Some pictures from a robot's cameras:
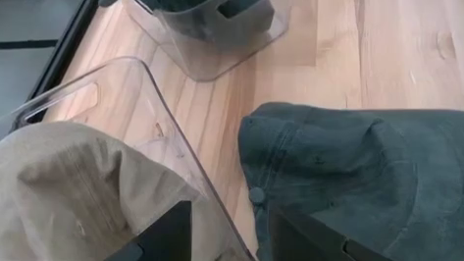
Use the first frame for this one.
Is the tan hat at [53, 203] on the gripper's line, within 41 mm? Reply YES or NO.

NO

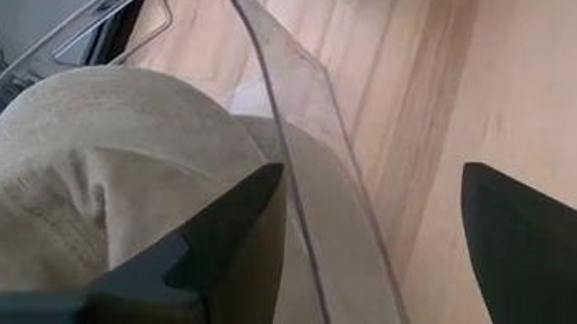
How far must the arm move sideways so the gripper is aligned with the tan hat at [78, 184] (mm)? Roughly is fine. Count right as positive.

-93

